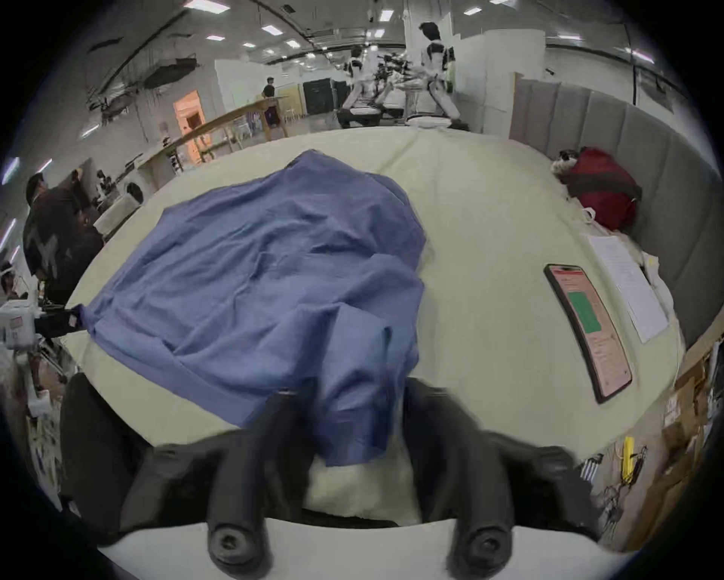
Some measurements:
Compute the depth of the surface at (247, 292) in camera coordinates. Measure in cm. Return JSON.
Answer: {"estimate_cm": 20.0}
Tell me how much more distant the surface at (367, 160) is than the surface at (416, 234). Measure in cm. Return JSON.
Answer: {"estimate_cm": 20.1}
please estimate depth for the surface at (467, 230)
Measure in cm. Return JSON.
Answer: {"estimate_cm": 24.2}
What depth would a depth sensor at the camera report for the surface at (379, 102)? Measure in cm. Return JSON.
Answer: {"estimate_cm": 328.6}
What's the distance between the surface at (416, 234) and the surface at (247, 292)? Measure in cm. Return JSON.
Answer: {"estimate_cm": 19.1}
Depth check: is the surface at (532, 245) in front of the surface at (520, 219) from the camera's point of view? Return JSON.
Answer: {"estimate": true}
